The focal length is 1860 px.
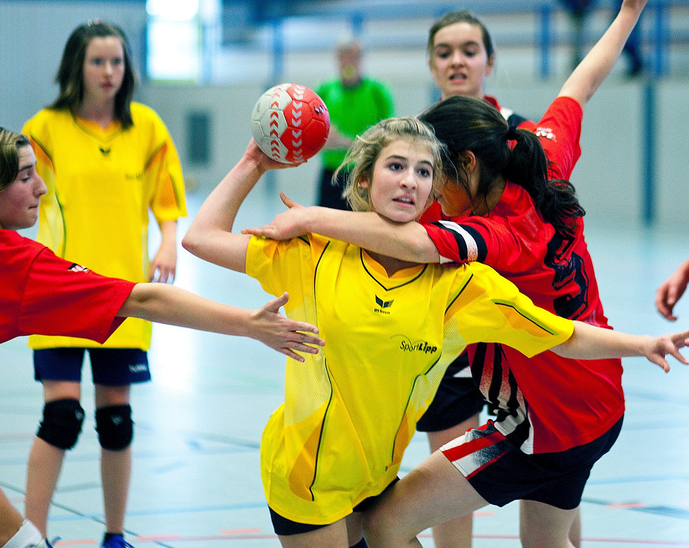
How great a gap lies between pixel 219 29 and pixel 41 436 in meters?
35.1

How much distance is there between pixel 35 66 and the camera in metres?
38.0

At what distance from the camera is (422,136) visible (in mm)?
4305

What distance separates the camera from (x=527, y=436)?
15.5 ft

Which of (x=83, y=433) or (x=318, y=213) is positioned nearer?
(x=318, y=213)

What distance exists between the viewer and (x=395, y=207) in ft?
14.0

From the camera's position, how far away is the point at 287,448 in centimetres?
428

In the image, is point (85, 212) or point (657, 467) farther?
point (657, 467)

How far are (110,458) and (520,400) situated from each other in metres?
2.01

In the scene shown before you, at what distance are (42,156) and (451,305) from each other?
2550 millimetres

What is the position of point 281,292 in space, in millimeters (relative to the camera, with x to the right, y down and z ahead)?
(-148, 44, 4352)

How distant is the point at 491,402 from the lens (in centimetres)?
494

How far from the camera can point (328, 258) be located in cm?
429

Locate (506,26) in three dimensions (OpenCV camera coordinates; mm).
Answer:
(2963, -4510, 33937)

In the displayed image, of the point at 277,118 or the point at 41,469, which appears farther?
the point at 41,469

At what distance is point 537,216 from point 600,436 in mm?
598

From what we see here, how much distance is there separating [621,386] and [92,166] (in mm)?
2383

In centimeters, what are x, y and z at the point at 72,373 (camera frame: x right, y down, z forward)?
(-91, 33, 621)

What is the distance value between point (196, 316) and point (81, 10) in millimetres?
34880

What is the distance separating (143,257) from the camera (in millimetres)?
6742

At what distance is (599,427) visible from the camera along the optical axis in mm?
4707

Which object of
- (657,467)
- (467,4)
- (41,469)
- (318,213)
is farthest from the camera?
(467,4)

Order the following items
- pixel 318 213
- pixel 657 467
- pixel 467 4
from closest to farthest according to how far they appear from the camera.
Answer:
pixel 318 213
pixel 657 467
pixel 467 4
